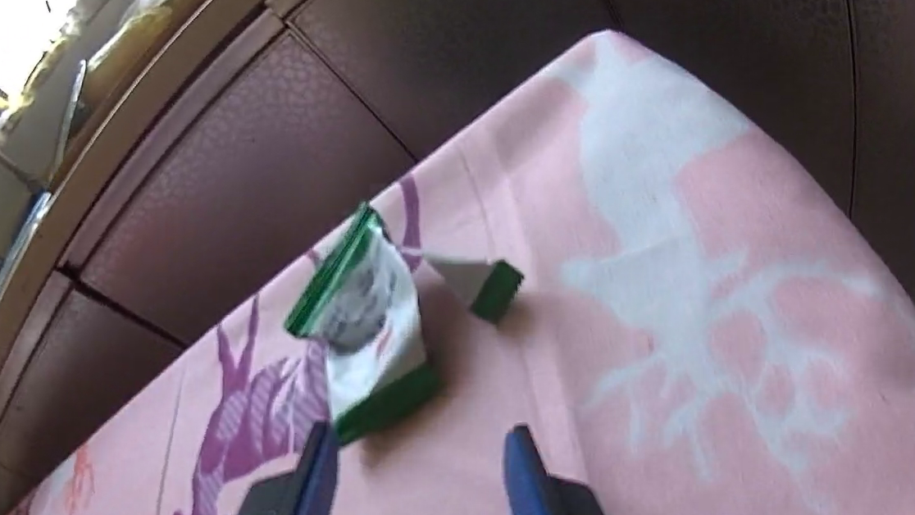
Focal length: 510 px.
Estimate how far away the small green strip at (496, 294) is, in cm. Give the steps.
Real size: about 2.0 cm
Opposite edges: (482, 318), (513, 267)
Size in the image = sqrt((513 - 482)^2 + (318 - 267)^2) = 60 px
Depth = focal length * real size / size in the image = 510 * 2.0 / 60 = 17.0 cm
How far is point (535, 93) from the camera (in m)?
0.201
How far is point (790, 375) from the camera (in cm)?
10.2
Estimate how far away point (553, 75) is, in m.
0.198
